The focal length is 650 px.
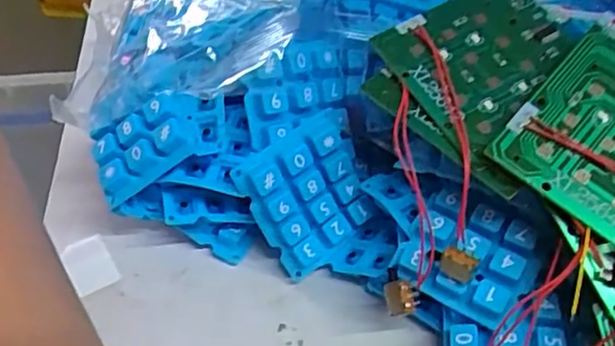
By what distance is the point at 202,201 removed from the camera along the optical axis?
291 mm

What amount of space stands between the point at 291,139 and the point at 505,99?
8.6cm

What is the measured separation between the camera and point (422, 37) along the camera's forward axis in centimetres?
26.4

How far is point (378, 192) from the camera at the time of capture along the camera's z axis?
0.280 m

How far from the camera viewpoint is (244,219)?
0.952 feet

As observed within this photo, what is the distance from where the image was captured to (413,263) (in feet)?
0.812

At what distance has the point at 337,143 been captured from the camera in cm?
27.6

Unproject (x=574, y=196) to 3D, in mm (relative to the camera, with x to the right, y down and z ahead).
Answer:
(89, 8, 217)

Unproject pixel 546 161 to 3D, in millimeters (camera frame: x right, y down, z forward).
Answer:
(82, -4, 223)

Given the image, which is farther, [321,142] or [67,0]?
[67,0]

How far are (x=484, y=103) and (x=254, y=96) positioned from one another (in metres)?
0.093

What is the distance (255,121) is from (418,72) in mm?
72

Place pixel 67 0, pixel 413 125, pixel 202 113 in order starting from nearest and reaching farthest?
pixel 413 125, pixel 202 113, pixel 67 0

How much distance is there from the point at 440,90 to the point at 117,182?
13.6 cm

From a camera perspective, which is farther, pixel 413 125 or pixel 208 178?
pixel 208 178

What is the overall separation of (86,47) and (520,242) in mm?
310

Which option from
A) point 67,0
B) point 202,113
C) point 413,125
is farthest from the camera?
point 67,0

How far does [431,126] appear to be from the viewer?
24.7 centimetres

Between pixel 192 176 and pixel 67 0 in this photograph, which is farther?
pixel 67 0

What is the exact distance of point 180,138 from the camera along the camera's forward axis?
10.48 inches

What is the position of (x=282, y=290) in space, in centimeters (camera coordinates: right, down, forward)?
(-1.1, 5.2, 28.9)

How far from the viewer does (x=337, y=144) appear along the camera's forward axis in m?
0.276

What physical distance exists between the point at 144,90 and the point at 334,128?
0.270 ft
